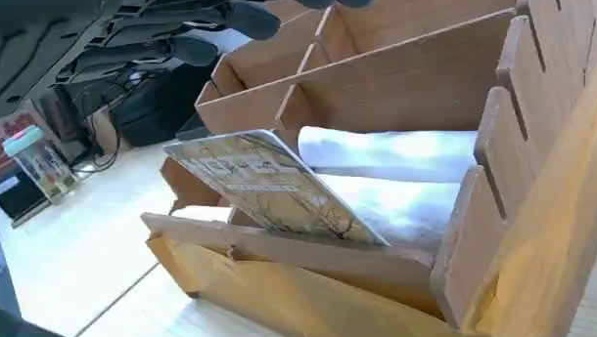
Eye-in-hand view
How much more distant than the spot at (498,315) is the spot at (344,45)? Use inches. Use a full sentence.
The extra depth of the spot at (344,45) over the spot at (498,315) is 4.4 inches.
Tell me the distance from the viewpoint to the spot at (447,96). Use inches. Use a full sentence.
The spot at (447,96) lies at roughly 6.3 inches from the camera.
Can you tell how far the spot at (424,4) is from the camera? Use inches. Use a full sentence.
The spot at (424,4) has a depth from the camera of 7.7 inches.
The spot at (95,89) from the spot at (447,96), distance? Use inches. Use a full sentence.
The straight-line distance between the spot at (95,89) and the spot at (447,96) is 42.7 inches.
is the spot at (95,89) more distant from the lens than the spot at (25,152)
yes
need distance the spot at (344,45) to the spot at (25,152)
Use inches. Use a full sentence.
A straight line from the spot at (344,45) to the spot at (25,152) would be 35.8 inches long.
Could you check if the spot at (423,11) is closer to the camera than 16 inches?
yes
